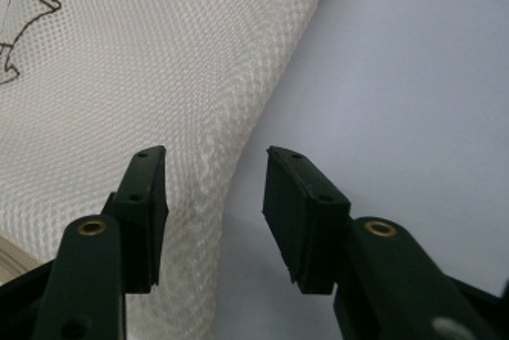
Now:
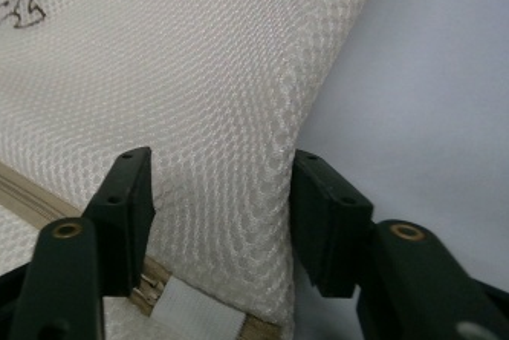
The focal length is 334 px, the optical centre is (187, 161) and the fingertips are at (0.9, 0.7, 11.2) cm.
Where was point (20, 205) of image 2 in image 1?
out of view
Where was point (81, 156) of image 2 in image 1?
[43, 211]
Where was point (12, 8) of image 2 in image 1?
out of view
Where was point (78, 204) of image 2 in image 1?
[37, 257]
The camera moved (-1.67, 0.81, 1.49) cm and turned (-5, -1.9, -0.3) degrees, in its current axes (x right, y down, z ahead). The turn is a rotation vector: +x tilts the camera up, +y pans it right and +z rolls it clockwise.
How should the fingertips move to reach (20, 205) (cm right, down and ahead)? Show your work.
Match in image 1: out of view, so can't triangulate
Depth ≈ 12.5 cm
Right of the camera = (x - centre x) · depth / focal length = (20 - 187) · 12.5 / 334 = -6.2 cm
Down from the camera = (y - centre y) · depth / focal length = (205 - 161) · 12.5 / 334 = 1.6 cm
From the fingertips = (right, down, depth) - fingertips = (-6.2, 1.6, 12.5) - (0.9, 0.7, 11.2) = (-7.1, 0.9, 1.3) cm
Between the fingers? no
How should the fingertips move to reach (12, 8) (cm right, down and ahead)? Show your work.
Match in image 1: out of view, so can't triangulate
Depth ≈ 20.2 cm
Right of the camera ≈ -10.7 cm
Down from the camera ≈ -9.4 cm
From the fingertips = (right, down, depth) - fingertips = (-10.7, -9.4, 20.2) - (0.9, 0.7, 11.2) = (-11.6, -10.1, 9.0) cm
Between the fingers? no
